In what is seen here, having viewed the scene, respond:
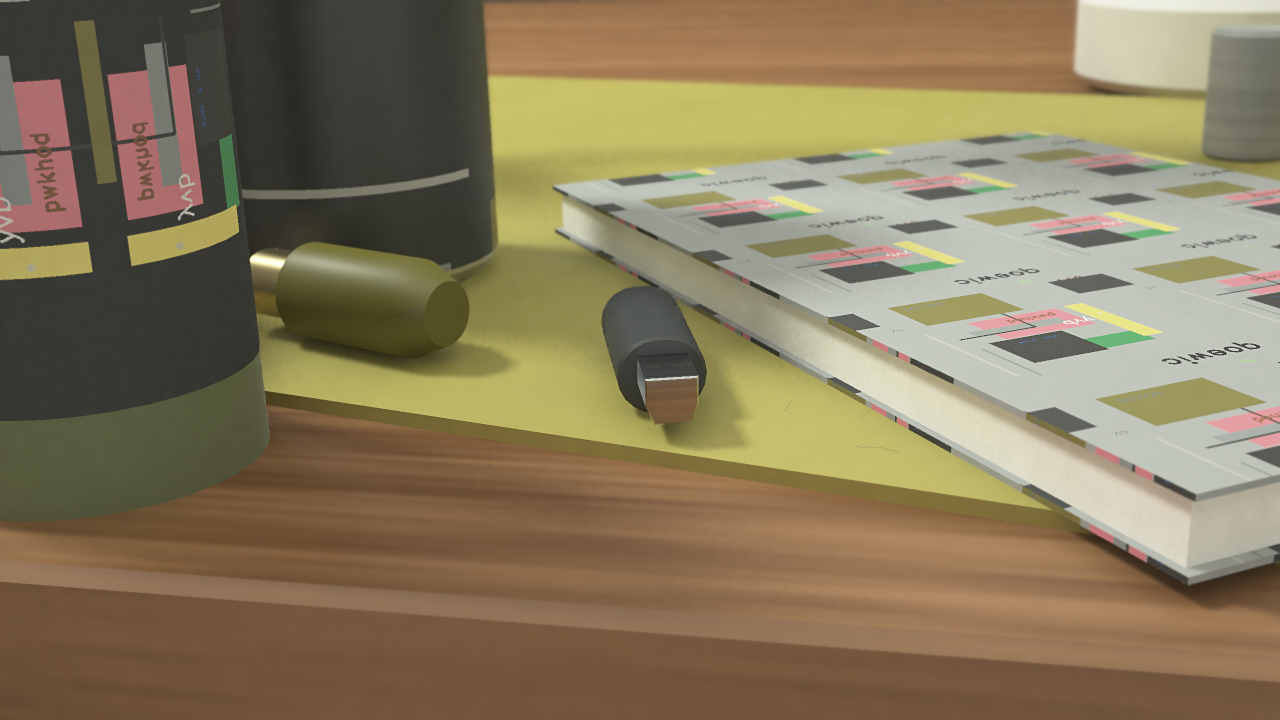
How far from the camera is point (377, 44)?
0.918 ft

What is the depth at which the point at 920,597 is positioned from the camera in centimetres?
17.4

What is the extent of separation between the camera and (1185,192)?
1.052ft

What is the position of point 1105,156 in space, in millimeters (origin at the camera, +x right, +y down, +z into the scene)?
(116, -51, 364)

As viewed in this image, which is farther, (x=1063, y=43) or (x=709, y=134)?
(x=1063, y=43)

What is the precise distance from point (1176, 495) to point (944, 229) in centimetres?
13.0

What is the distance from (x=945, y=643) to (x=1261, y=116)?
29.1cm

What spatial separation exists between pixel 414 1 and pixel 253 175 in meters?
0.046

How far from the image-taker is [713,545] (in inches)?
7.48

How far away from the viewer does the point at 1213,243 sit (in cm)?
27.6

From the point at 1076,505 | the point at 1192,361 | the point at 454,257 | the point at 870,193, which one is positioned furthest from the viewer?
the point at 870,193

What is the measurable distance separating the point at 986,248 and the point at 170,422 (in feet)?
0.503

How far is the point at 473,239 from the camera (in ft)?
1.005

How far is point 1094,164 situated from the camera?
354mm

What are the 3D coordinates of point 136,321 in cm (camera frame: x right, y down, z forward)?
(-6.9, -0.5, 20.0)

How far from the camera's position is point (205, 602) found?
185mm

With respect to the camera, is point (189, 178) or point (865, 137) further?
point (865, 137)
